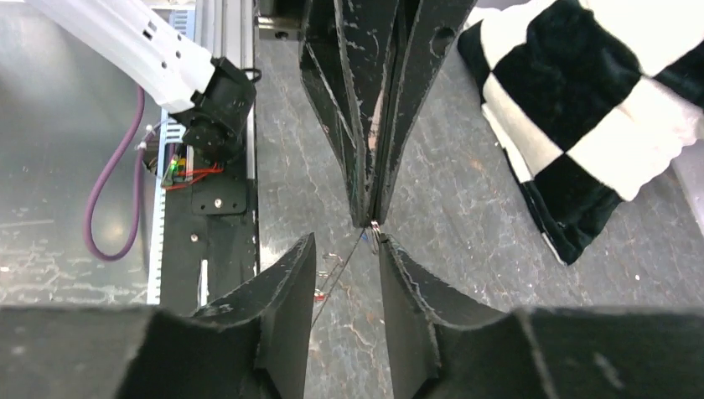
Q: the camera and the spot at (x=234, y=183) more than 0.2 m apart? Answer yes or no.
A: yes
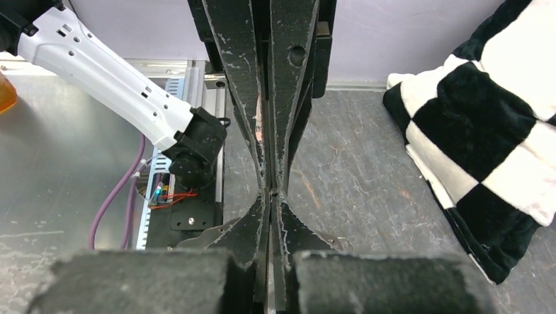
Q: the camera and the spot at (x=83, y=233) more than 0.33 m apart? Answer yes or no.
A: yes
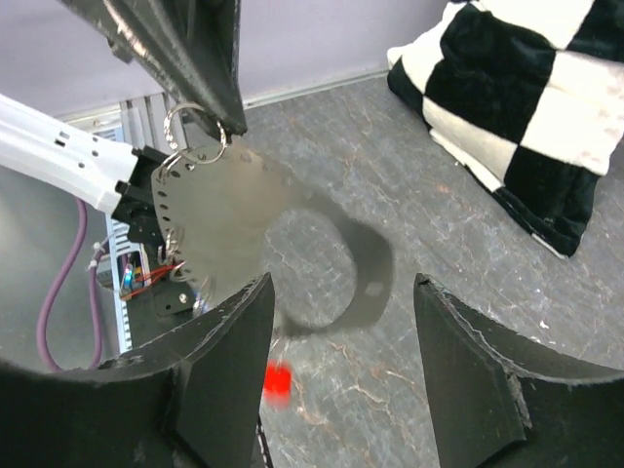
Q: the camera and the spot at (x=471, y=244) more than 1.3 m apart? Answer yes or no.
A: no
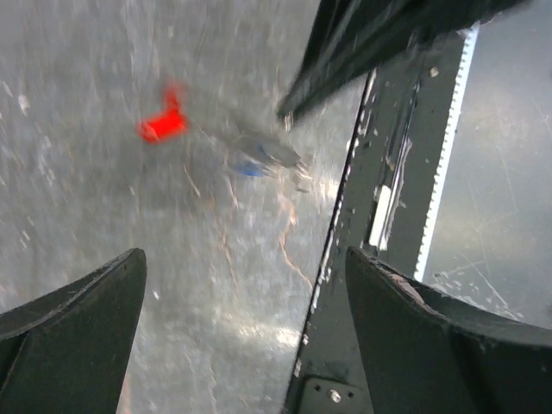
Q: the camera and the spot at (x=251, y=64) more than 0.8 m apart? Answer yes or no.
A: no
